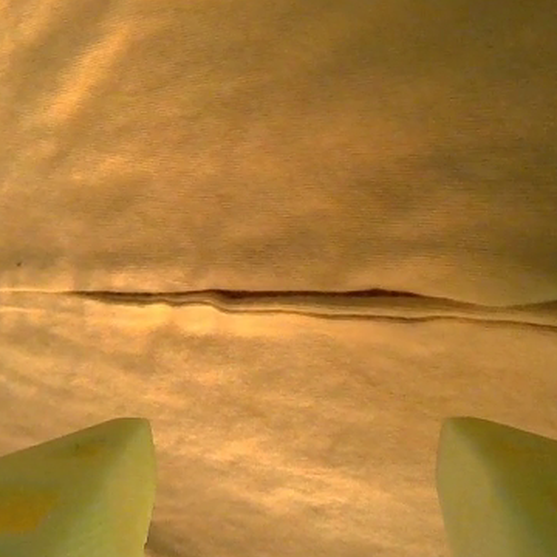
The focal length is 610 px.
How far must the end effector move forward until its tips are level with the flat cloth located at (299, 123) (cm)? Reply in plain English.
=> Something like 4.8 cm.
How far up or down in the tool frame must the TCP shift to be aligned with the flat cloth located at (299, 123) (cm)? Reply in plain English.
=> Go 3.7 cm up.
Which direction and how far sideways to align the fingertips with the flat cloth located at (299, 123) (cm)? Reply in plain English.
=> Looks like 0.1 cm to the right.
